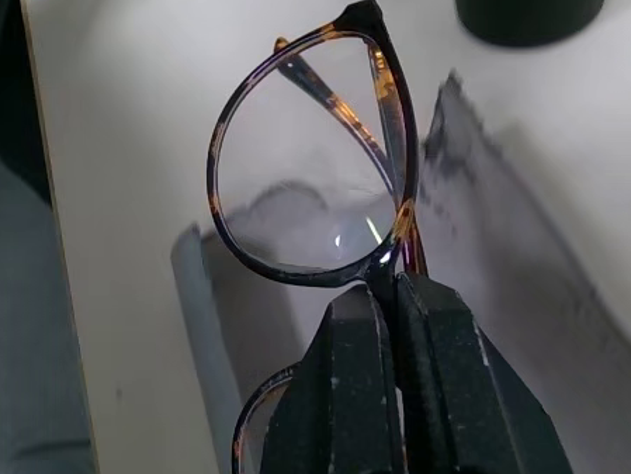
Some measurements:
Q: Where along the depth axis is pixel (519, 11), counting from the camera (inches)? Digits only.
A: 8.0
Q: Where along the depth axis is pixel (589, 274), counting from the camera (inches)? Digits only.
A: 6.1
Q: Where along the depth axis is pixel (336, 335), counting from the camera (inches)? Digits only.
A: 2.9
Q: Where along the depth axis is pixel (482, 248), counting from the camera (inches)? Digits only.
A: 6.7
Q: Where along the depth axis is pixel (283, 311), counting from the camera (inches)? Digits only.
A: 7.0
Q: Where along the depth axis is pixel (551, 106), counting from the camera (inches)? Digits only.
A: 7.6
